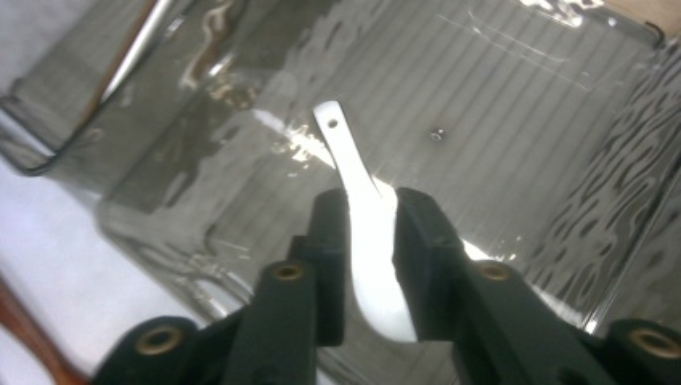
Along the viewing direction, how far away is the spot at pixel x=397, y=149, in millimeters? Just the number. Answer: 197
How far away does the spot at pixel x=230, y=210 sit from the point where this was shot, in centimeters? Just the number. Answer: 19.8
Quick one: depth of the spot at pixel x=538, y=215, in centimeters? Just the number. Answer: 18.2
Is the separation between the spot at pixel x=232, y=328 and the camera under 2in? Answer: nope
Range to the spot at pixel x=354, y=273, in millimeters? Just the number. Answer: 174
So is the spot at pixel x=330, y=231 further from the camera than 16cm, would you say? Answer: nope
